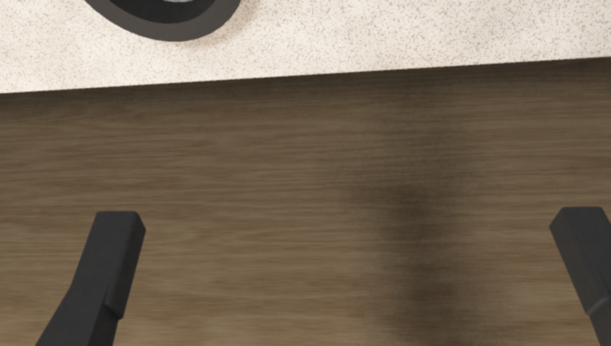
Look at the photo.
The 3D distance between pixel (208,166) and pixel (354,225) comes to 0.24 m.
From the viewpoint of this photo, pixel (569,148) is 0.62 m away.
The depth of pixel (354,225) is 0.58 m.
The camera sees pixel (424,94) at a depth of 0.72 m.
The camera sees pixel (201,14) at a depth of 0.25 m.
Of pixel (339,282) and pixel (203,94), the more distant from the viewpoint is pixel (203,94).
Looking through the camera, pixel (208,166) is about 0.68 m away.
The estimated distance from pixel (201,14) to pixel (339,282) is 0.36 m.
